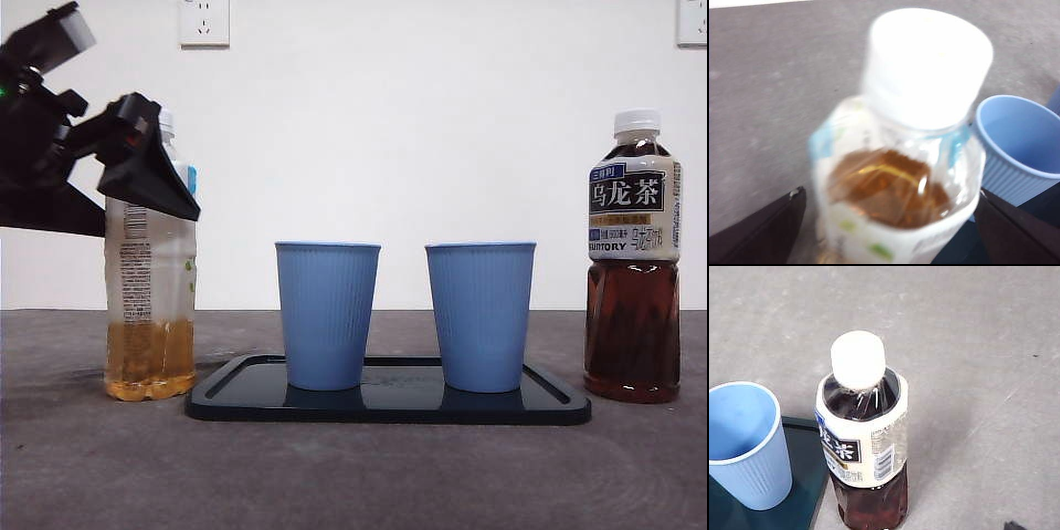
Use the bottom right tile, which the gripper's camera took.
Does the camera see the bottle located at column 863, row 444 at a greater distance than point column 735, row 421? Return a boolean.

false

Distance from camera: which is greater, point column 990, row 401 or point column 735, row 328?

point column 735, row 328

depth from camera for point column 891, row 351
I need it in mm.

537 millimetres

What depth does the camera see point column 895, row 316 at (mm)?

578 millimetres

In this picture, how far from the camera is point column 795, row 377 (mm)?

515 millimetres

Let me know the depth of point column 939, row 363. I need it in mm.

522 millimetres

